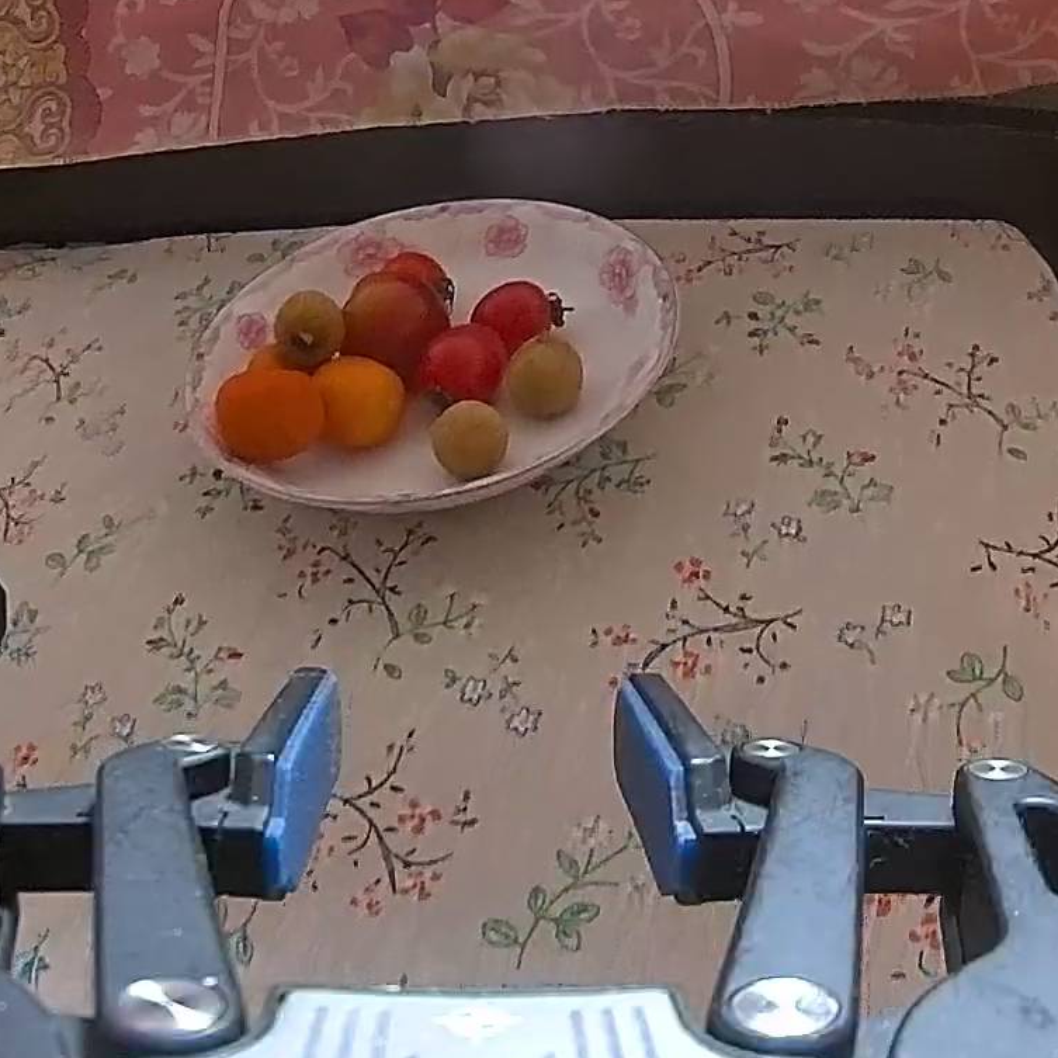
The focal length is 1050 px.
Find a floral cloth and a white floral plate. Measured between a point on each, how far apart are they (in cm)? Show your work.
Floral cloth: pixel (867, 527), depth: about 31.3 cm
White floral plate: pixel (617, 292), depth: about 39.7 cm
Difference in the image plane: about 10.9 cm
Depth difference = 39.7 - 31.3 = 8.4 cm
Distance = sqrt(difference in the image plane^2 + depth difference^2) = sqrt(10.9^2 + 8.4^2) = 13.8 cm
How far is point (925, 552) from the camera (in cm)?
30.1
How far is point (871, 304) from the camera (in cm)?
39.3
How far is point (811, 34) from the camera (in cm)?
39.7
